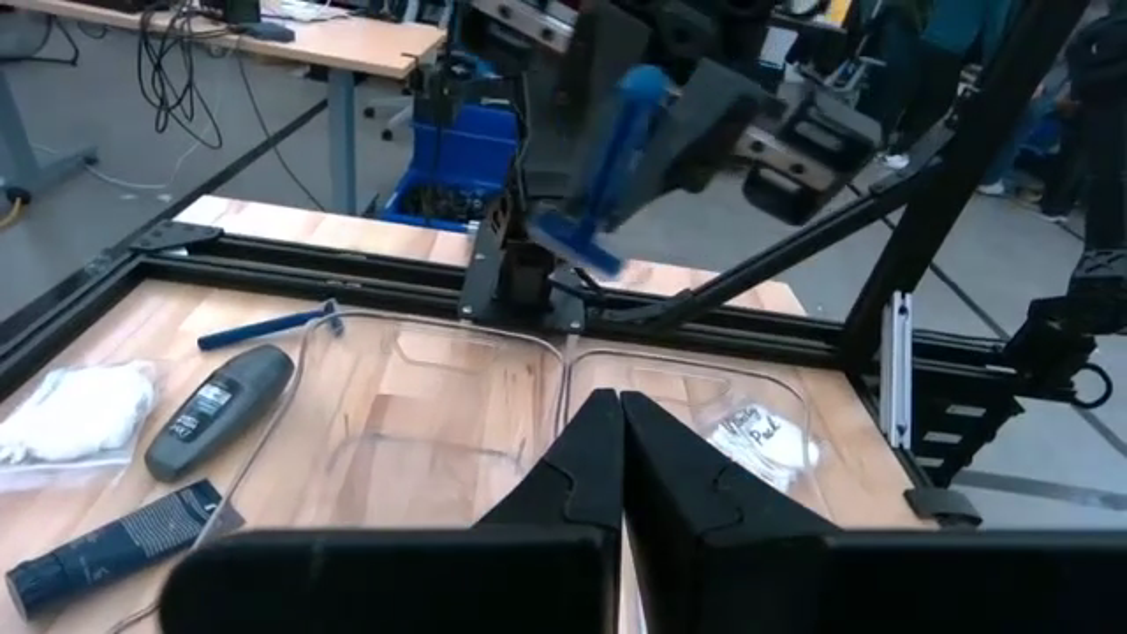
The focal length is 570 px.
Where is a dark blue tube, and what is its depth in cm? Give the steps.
Location: (110, 541)
Edges: (106, 524), (129, 574)
Span in the image = √((129 - 106)² + (574 - 524)²) = 55 px
Real span ≈ 3.2 cm
Depth = focal length · real span / span in the image = 570 · 3.2 / 55 = 33.2 cm
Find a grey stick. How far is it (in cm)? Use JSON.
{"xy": [213, 409], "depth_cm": 39.2}
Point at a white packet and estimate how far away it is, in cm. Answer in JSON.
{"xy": [69, 409], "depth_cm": 37.9}
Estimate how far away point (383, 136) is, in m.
3.212
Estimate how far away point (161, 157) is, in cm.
254.3
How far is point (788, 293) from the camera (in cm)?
76.3
